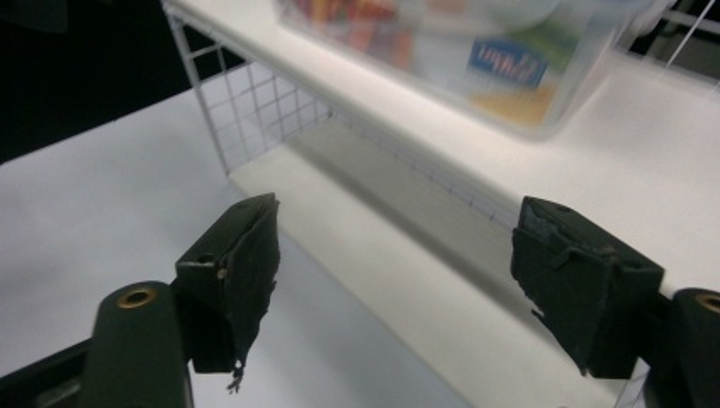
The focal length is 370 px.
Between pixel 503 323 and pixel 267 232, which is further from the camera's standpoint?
pixel 503 323

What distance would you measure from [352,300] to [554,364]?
0.165 m

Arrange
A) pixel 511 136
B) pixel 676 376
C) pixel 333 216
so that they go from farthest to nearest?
pixel 333 216
pixel 511 136
pixel 676 376

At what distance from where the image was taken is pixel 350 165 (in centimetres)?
41.4

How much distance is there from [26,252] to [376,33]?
1.271ft

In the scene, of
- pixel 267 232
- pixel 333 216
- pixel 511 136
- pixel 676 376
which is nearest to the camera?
pixel 676 376

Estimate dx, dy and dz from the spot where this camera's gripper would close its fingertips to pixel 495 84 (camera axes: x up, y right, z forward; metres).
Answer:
(0.060, 0.049, 0.044)

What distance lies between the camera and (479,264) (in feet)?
1.094

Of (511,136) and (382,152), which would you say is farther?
(382,152)

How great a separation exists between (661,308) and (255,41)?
22.2 centimetres

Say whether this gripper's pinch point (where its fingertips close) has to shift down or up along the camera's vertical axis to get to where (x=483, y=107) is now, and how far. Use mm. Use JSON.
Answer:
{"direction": "up", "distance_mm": 52}

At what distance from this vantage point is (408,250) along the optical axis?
34.1cm

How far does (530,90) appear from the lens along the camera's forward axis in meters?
0.149

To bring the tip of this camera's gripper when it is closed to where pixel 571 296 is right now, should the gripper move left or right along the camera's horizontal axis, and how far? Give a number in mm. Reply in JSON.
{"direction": "right", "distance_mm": 35}

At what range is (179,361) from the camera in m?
0.052

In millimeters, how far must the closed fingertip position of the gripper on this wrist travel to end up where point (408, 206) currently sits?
267

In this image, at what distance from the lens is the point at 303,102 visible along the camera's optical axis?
1.697 ft

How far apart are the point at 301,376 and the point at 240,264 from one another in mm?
242

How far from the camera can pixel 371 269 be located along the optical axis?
0.329 meters

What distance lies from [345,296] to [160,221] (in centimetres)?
20.7

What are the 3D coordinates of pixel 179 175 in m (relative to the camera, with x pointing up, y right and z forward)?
(0.033, -0.204, 0.418)

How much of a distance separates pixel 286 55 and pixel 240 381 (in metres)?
0.232

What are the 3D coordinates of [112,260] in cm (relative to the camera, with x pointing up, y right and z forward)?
(-5.3, -23.1, 34.5)

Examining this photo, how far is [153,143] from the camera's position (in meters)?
0.452

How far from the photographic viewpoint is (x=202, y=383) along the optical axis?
278 mm

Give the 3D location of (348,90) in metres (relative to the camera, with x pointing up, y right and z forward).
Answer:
(0.056, -0.005, 0.182)

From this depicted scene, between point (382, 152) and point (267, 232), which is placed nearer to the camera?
point (267, 232)
